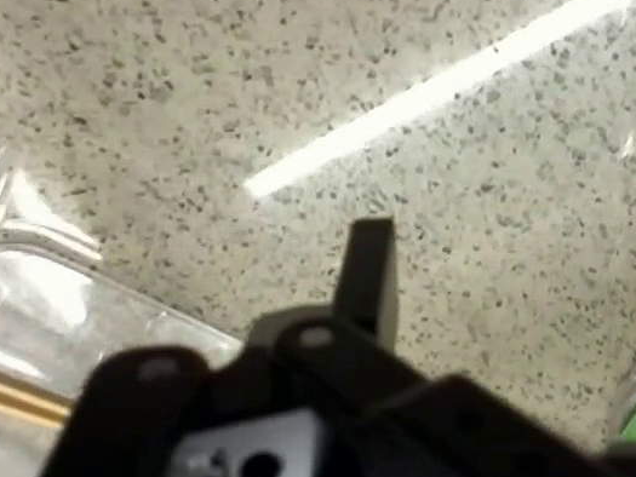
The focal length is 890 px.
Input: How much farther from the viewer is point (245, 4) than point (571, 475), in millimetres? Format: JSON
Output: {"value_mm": 205}
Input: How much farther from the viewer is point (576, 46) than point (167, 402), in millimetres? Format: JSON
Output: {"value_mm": 165}
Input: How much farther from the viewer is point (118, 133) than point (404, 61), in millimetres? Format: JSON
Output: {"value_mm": 47}
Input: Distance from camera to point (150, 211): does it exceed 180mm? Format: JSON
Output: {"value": true}
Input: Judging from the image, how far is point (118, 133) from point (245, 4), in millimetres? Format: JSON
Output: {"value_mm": 77}
